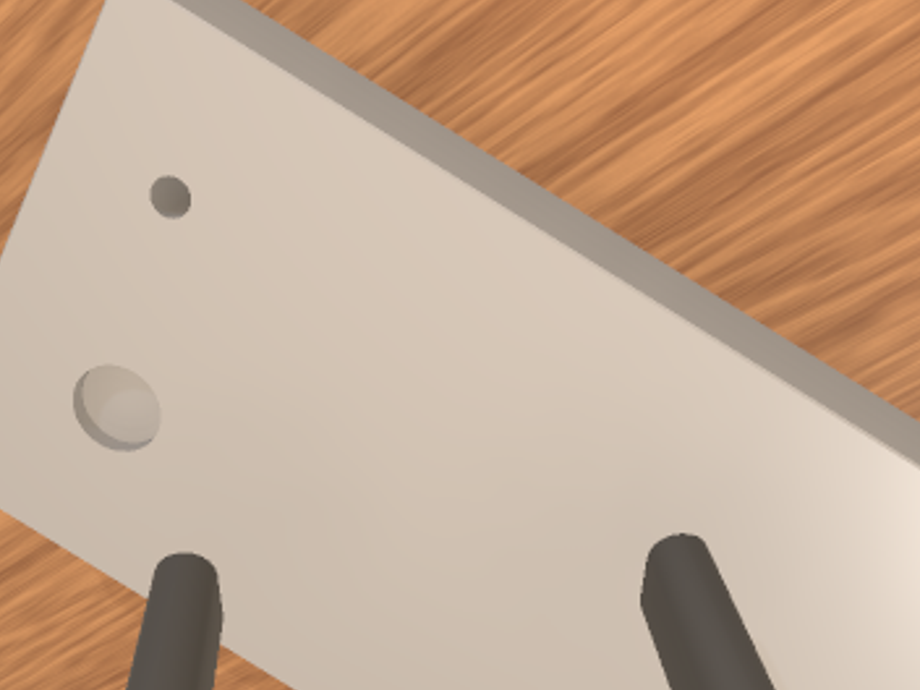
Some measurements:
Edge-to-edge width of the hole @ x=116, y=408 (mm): 18
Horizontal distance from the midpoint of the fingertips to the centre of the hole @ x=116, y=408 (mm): 66
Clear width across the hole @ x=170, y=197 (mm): 8
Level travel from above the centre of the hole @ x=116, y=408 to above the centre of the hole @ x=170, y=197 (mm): 44
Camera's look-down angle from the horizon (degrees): 68
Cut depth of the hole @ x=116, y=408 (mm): 4
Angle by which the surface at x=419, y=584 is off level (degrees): 0
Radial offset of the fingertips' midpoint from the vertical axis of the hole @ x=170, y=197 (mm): 74
